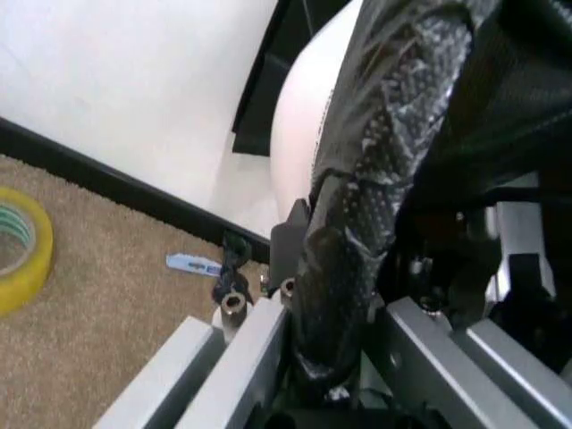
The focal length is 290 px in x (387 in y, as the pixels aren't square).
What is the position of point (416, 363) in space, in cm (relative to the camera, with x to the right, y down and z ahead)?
(3.4, 2.9, 7.5)

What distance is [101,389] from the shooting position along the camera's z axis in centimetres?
37.1

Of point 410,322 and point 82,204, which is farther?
point 82,204

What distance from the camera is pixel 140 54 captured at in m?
0.381

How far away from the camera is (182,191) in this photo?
514 mm

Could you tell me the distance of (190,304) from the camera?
0.497 m

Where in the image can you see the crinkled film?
(332,294)

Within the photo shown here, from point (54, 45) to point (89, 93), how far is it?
5.5cm

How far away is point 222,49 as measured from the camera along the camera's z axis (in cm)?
38.5

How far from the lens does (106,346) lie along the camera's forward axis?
397 mm

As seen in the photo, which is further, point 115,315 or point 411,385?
point 115,315

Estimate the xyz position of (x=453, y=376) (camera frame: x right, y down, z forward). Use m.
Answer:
(0.039, 0.028, 0.066)

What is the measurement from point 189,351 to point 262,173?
17.37 inches

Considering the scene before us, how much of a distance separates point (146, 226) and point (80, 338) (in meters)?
0.172

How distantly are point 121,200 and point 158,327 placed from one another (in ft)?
0.597

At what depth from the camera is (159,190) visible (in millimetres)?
508

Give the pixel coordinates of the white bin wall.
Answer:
[299, 134]

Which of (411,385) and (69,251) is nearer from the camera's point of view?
(411,385)

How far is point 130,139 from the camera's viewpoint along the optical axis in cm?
44.9
